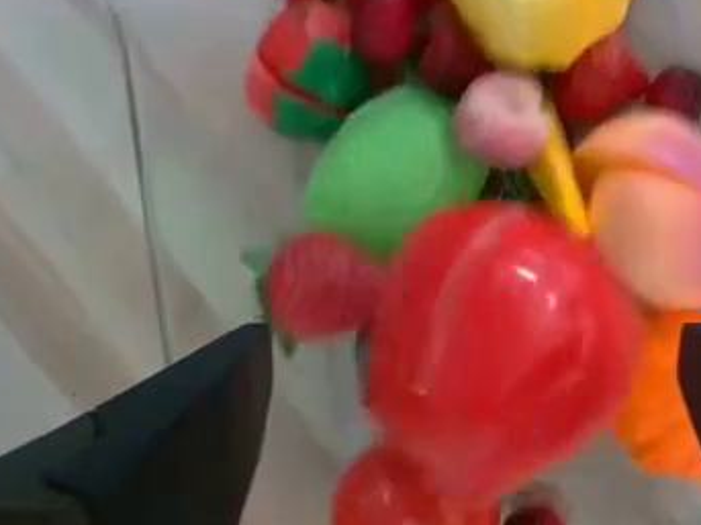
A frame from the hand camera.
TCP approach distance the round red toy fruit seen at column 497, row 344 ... 26 mm
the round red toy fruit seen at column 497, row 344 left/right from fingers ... right 3 mm
